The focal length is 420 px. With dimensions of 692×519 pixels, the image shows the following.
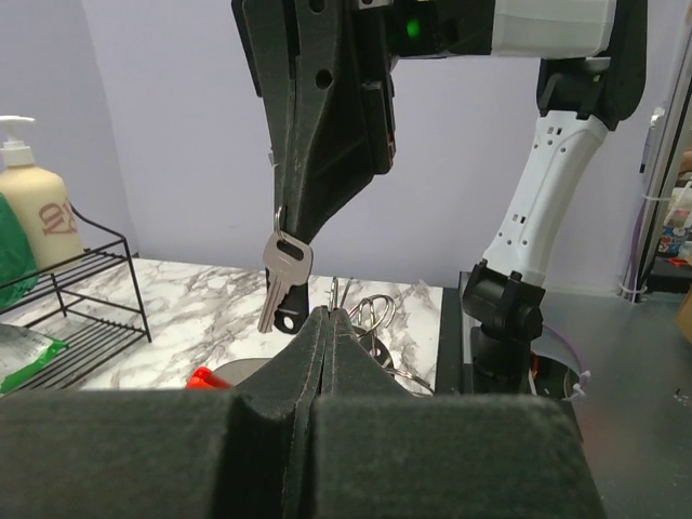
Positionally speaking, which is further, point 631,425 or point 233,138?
point 233,138

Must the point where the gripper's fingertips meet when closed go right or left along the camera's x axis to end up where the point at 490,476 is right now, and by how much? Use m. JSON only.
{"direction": "right", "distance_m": 0.016}

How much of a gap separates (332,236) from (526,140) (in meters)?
0.40

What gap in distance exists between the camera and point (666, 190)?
2.226 ft

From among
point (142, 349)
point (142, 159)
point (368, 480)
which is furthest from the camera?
point (142, 159)

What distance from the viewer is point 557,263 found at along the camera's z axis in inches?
30.68

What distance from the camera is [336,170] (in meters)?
0.22

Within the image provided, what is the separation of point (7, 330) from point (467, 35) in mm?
581

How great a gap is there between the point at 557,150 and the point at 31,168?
0.61 m

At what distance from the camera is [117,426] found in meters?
0.03

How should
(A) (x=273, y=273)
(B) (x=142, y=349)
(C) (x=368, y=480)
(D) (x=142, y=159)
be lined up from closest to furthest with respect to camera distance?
(C) (x=368, y=480)
(A) (x=273, y=273)
(B) (x=142, y=349)
(D) (x=142, y=159)

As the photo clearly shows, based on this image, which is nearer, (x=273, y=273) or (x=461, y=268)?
(x=273, y=273)

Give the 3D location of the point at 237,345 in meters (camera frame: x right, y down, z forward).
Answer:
(-0.167, 0.121, 0.632)

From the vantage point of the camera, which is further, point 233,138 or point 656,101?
point 233,138

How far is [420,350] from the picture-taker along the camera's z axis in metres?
0.62

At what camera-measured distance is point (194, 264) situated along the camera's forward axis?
91.8cm

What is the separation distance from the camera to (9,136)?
0.49 metres

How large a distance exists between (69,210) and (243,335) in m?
0.29

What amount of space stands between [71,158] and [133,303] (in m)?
0.31

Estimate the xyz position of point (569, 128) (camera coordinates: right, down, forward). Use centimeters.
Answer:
(23.7, -14.7, 45.1)

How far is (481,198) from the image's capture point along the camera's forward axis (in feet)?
2.56

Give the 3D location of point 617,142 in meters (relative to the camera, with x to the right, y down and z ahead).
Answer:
(0.436, -0.199, 0.679)

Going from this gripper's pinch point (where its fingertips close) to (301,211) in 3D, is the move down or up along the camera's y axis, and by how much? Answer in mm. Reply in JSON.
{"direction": "up", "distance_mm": 43}

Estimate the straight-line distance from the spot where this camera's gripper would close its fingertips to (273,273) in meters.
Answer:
0.05

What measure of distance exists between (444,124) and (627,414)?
0.51m

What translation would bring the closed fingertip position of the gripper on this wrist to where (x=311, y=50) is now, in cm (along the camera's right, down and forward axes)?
(-1.1, -11.8, 4.5)

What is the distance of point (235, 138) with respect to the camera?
83.9 cm
